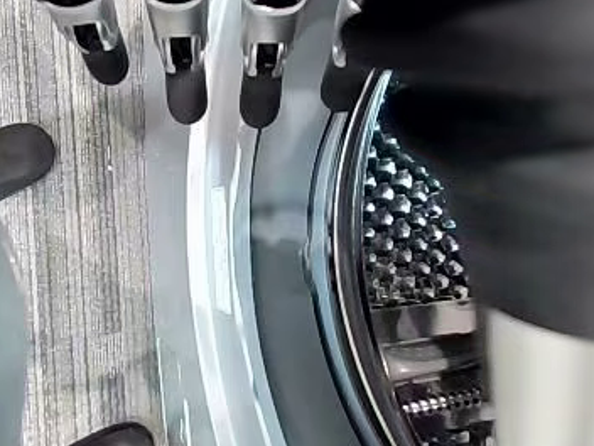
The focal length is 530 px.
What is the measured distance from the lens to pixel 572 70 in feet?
0.262

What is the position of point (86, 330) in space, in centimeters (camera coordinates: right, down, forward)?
(-24.1, 12.3, 59.0)

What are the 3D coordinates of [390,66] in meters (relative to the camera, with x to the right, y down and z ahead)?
(0.016, -0.027, 0.093)

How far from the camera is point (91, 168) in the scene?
58.2cm

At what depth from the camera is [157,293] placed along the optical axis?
24.36 inches

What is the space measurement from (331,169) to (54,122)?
40.5 cm

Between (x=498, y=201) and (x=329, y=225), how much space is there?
0.627ft

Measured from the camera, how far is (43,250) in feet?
1.856

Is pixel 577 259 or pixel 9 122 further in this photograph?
pixel 9 122

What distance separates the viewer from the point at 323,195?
292 mm

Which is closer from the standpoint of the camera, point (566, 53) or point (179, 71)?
point (566, 53)

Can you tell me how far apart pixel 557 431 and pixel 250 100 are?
0.454ft

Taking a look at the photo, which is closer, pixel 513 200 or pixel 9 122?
pixel 513 200

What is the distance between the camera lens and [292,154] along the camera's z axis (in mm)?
293

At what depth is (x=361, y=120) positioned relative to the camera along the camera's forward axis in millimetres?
291

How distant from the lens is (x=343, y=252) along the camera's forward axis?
0.960ft

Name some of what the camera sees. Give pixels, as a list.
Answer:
- drum (429, 266)
